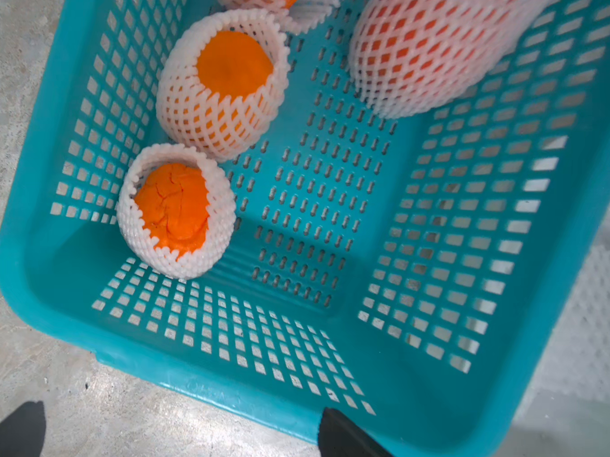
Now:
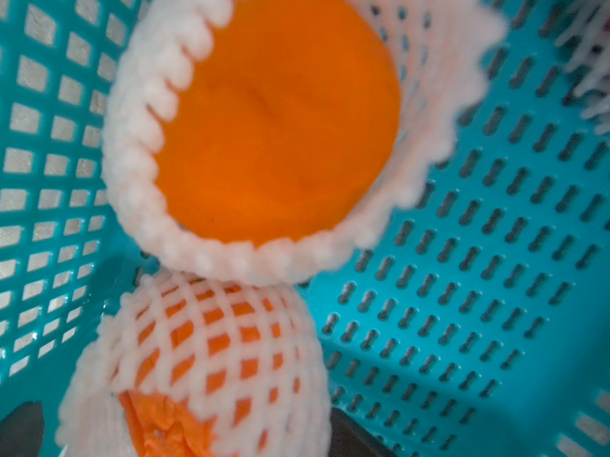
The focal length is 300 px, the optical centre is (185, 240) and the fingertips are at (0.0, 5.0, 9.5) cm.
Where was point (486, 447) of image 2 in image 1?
[352, 281]
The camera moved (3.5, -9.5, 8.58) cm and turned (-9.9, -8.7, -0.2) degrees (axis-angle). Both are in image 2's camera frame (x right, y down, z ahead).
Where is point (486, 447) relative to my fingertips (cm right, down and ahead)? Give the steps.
In image 1: (352, 281)
Lens distortion: small
With the camera's turn undone = (352, 281) rotated by (9.9, 8.7, 0.2) degrees = (416, 231)
Shift in y = 231 - 447 = -216 px
Pixels from centre = 231 - 240 = -9 px
Depth = (focal length * move down - pixels from centre * move ahead) / shift = (300 * (-9.5) - (-9) * 8.58) / (-216) = (-2850 - (-77.22)) / (-216) = -2772.78 / (-216) = 12.8 cm
Right of the camera ~ 12.9 cm
Down from the camera ~ 8.3 cm
Offset = (right, down, depth) - fingertips = (12.9, 8.3, 12.8) - (0.0, 5.0, 9.5) = (12.9, 3.3, 3.3) cm
Would closing now pinch that exact spot? no
